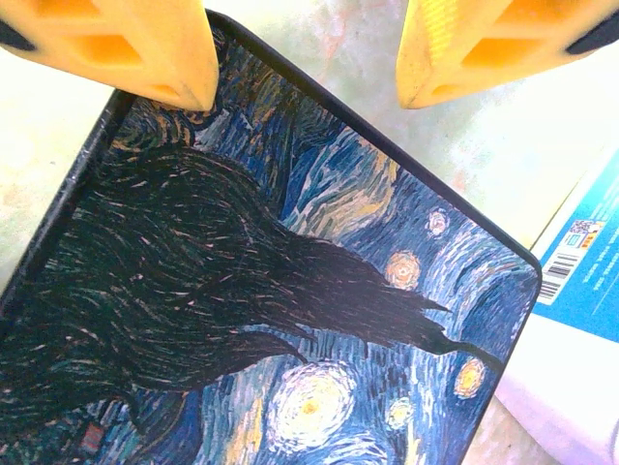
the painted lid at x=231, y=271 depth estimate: 0.104 meters
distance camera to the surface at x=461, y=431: 0.163 meters
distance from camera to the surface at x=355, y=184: 0.122 meters
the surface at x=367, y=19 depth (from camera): 0.201 meters
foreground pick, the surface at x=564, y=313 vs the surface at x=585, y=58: the surface at x=564, y=313
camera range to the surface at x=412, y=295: 0.141 meters
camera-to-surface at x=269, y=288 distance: 0.111 meters
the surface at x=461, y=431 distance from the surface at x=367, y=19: 0.206 meters
